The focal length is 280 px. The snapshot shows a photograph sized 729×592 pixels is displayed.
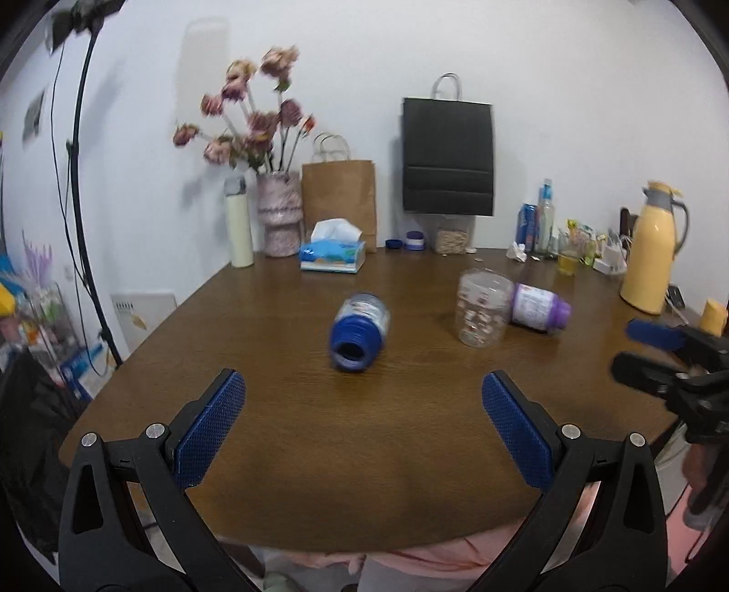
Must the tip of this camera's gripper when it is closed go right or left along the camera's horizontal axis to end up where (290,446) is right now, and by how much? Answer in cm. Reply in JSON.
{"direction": "left", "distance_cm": 6.2}

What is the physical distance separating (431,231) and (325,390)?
0.68 meters

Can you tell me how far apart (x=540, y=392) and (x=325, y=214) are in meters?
0.68

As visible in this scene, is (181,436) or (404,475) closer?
(181,436)

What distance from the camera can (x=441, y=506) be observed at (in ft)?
0.52

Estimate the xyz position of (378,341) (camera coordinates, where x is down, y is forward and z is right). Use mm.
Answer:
(57, 311, 19)

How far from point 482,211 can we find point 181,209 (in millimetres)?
947

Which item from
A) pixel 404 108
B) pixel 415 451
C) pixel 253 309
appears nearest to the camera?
pixel 415 451

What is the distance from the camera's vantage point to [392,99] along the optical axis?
0.68m

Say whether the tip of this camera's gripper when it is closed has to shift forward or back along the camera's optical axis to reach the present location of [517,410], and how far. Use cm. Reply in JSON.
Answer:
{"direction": "back", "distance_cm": 5.3}

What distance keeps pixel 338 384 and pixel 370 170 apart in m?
0.63

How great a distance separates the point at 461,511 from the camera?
15.2 cm

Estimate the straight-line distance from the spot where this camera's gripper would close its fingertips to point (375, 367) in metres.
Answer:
0.20

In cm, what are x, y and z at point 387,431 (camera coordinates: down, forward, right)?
(12.9, 23.4, 2.4)

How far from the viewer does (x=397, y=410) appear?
259 millimetres

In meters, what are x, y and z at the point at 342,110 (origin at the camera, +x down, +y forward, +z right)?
(-0.525, 0.697, -0.054)

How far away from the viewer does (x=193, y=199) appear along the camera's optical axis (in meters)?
0.78

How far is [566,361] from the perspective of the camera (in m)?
0.30

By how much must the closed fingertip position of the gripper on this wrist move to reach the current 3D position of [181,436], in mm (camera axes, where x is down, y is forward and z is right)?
(8, -70, -52)

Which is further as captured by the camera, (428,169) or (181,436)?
(428,169)

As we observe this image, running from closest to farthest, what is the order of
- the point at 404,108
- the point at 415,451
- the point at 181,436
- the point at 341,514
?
the point at 181,436 → the point at 341,514 → the point at 415,451 → the point at 404,108

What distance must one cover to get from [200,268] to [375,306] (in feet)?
2.60

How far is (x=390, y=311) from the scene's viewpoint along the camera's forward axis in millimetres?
456

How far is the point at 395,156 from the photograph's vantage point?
758 mm

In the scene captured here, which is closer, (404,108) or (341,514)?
(341,514)

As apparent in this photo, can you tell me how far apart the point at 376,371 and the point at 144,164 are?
1037 mm

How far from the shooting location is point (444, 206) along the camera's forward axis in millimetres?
698
